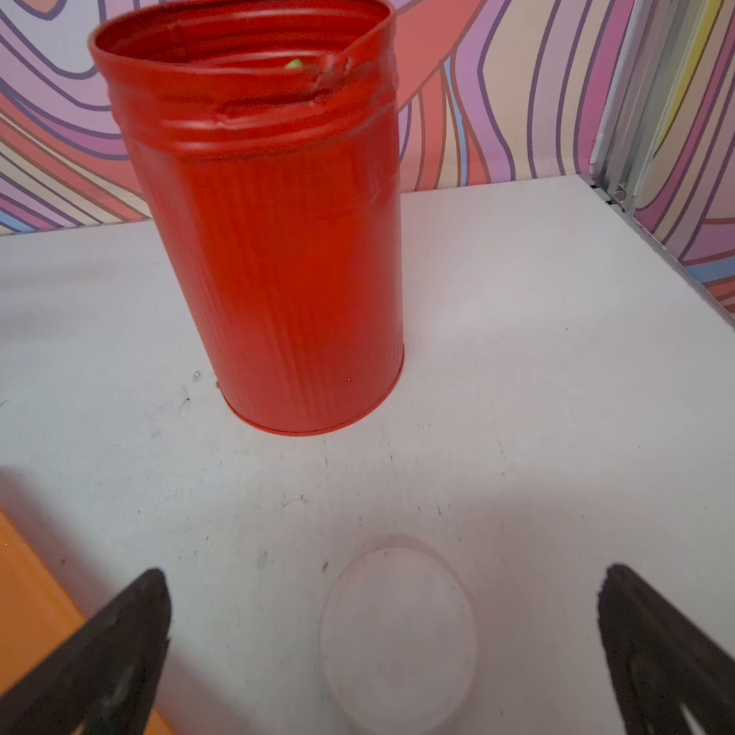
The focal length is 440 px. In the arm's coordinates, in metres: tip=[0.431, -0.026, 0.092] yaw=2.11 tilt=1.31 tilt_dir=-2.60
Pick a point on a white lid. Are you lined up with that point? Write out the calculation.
White lid: pixel (399, 626)
Spot straight below the gripper: (393, 683)
Error right in the image ~ 0.002 m
Error up in the image ~ 0.015 m
Image right, in the arm's axes = (cos(yaw), sin(yaw)) = (cos(2.11), sin(2.11)) = (-0.513, 0.858)
Image up, in the arm's axes = (-sin(yaw), cos(yaw)) = (-0.858, -0.513)
Move = error right * image right + error up * image up = 0.002 * (-0.513, 0.858) + 0.015 * (-0.858, -0.513) = (-0.014, -0.006) m
New position = tip + move = (0.431, -0.026) + (-0.014, -0.006) = (0.417, -0.032) m
Distance to move = sqrt((-0.014)**2 + (-0.006)**2) = 0.015 m
Lined up (within 0.02 m)? 0.015 < 0.02, so yes
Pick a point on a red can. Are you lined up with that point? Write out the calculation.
Red can: pixel (249, 83)
Spot straight below the gripper: (393, 683)
Error right in the image ~ -0.038 m
Error up in the image ~ 0.096 m
Image right, in the arm's axes = (cos(yaw), sin(yaw)) = (cos(2.11), sin(2.11)) = (-0.513, 0.858)
Image up, in the arm's axes = (-sin(yaw), cos(yaw)) = (-0.858, -0.513)
Move = error right * image right + error up * image up = -0.038 * (-0.513, 0.858) + 0.096 * (-0.858, -0.513) = (-0.063, -0.082) m
New position = tip + move = (0.431, -0.026) + (-0.063, -0.082) = (0.368, -0.108) m
Distance to move = sqrt((-0.063)**2 + (-0.082)**2) = 0.103 m
Lined up (within 0.02 m)? 0.103 >= 0.02, so no
